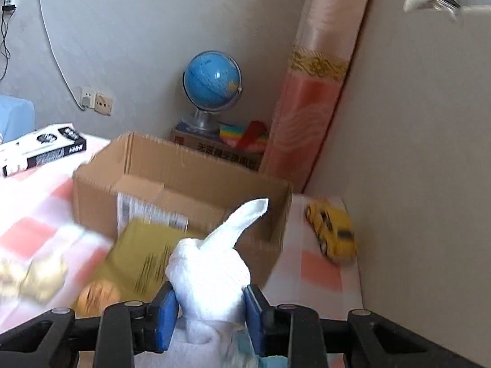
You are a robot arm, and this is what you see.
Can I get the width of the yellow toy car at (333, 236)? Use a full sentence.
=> The breadth of the yellow toy car at (333, 236) is about 5.4 centimeters.
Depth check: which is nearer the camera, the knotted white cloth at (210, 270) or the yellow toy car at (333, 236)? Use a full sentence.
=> Looking at the knotted white cloth at (210, 270) and the yellow toy car at (333, 236), what sits nearer the lens is the knotted white cloth.
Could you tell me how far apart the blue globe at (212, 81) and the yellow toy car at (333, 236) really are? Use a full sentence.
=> Going straight from the blue globe at (212, 81) to the yellow toy car at (333, 236) covers 80.1 centimeters.
